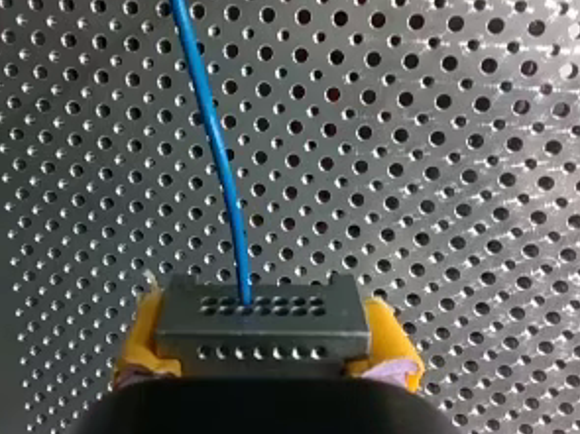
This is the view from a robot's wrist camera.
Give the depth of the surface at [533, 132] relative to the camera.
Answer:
Roughly 33.2cm.
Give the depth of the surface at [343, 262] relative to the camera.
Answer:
Roughly 37.0cm.
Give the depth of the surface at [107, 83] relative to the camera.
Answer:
Roughly 35.7cm.
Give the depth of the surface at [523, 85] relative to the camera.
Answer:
Roughly 32.4cm.
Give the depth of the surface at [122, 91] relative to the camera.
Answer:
Roughly 35.7cm.
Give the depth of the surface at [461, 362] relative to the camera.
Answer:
Roughly 37.9cm.
